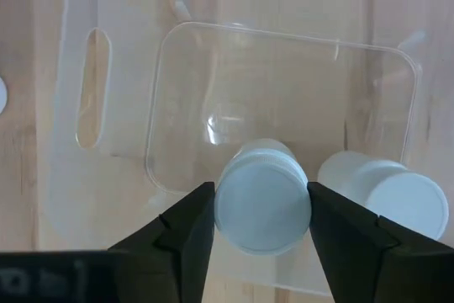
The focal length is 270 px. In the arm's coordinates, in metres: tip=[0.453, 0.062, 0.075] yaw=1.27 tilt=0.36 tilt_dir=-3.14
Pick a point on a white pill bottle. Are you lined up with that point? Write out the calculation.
White pill bottle: at (262, 209)
Spot straight below the gripper: (268, 198)
Gap right in the image ~ -0.002 m
Gap up in the image ~ -0.003 m
Image right, in the arm's axes = (cos(yaw), sin(yaw)) = (cos(1.27), sin(1.27)) = (0.296, 0.955)
Image up, in the arm's axes = (-sin(yaw), cos(yaw)) = (-0.955, 0.296)
Move = gap right * image right + gap up * image up = -0.002 * (0.296, 0.955) + (-0.003) * (-0.955, 0.296) = (0.002, -0.003) m
New position = tip + move = (0.453, 0.062) + (0.002, -0.003) = (0.455, 0.059) m
Distance to move = sqrt(0.002**2 + (-0.003)**2) = 0.004 m
Lined up (within 0.02 m)? 0.004 < 0.02, so yes
